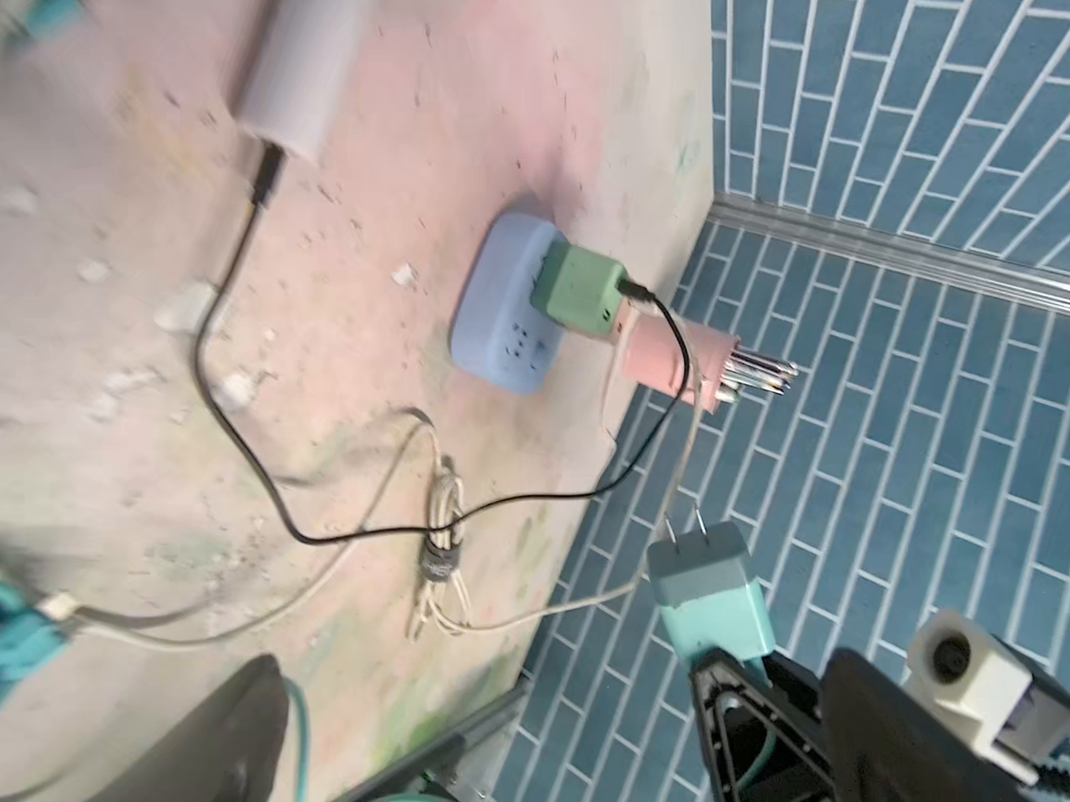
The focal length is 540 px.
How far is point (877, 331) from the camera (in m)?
0.737
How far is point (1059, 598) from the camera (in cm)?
60.7
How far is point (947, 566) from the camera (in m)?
0.645
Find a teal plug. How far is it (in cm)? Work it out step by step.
Position in the image: (702, 576)
Opposite edges: (661, 619), (761, 591)
Size in the image = sqrt((761 - 661)**2 + (619 - 591)**2) = 104 px
Real size ~ 4.1 cm
Depth = focal length * real size / size in the image = 540 * 4.1 / 104 = 21.3 cm
